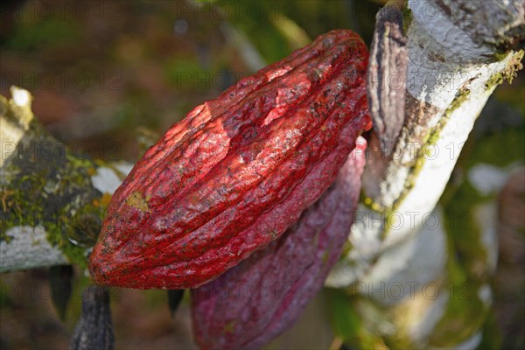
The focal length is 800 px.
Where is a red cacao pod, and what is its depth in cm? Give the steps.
Position in the image: (236, 169)
Edges: (100, 282), (365, 59)
Span in the image = sqrt((365 - 100)^2 + (282 - 59)^2) = 346 px
Actual span: about 17.0 cm
Depth = focal length * actual span / span in the image = 800 * 17.0 / 346 = 39.3 cm
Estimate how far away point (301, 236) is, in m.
0.448
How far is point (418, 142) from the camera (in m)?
0.421
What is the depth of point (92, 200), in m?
0.451
